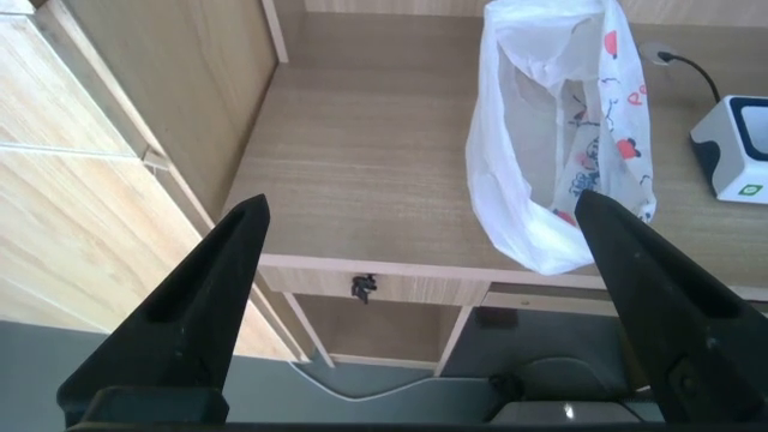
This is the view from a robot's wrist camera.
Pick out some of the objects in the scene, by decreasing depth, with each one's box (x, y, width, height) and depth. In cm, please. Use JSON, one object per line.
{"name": "white plastic bag", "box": [466, 0, 190, 275], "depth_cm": 53.8}
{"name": "wooden cabinet", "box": [0, 0, 768, 373], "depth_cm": 33.9}

